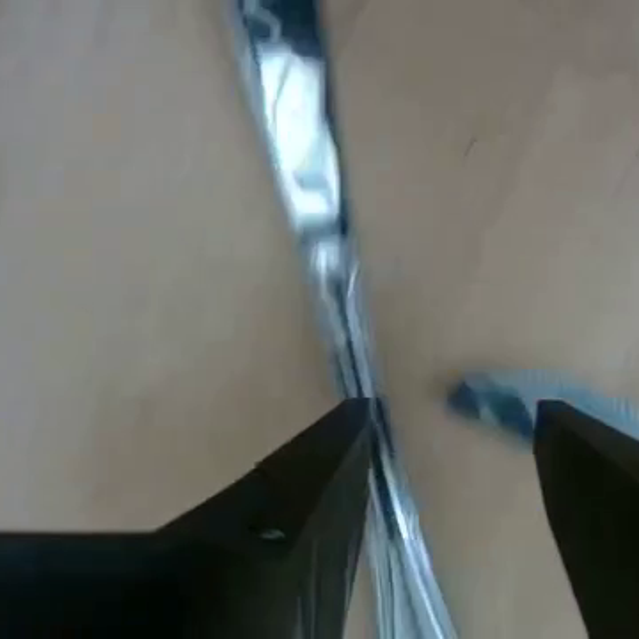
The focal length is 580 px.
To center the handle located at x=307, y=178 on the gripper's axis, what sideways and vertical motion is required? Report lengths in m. Go 0.027 m to the left and 0.042 m up.
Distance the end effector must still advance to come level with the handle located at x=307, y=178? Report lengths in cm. Still 3.6 cm.
